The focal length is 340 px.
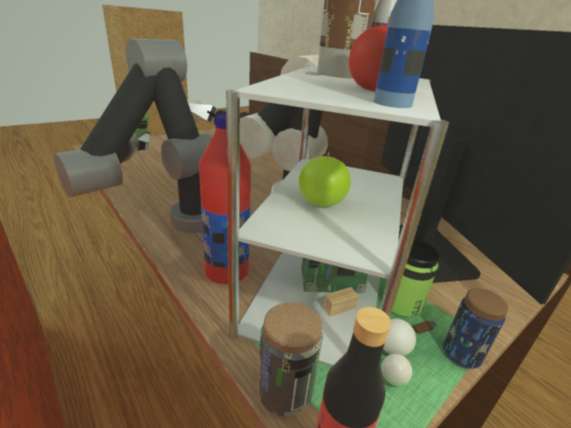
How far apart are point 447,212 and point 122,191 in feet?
2.747

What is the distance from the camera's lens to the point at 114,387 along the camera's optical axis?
126.9cm

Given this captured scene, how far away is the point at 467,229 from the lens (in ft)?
2.162

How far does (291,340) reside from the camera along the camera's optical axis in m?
0.391

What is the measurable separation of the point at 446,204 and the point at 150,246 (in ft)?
2.107

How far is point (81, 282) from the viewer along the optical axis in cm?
173.8

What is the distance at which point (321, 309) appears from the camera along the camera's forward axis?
2.024 feet

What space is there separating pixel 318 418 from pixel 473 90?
0.610 meters

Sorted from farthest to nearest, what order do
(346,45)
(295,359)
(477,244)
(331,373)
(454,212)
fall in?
(454,212), (477,244), (346,45), (295,359), (331,373)

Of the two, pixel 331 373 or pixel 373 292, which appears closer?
pixel 331 373

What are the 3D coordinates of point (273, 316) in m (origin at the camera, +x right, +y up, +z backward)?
(-0.014, -0.126, -0.421)

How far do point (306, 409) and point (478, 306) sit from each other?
0.281 metres

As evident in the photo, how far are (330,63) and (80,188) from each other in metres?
0.520

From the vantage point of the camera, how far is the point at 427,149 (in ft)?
1.089

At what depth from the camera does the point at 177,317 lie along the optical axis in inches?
62.11

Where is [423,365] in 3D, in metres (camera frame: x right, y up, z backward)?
(0.217, -0.238, -0.535)

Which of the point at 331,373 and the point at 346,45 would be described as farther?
the point at 346,45

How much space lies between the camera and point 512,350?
36.30 inches

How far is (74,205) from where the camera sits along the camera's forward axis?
238.1 cm

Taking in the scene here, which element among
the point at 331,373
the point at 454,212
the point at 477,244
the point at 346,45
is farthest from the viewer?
the point at 454,212

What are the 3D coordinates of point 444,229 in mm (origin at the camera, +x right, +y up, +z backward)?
(426, -43, -912)

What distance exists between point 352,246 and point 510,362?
0.798m
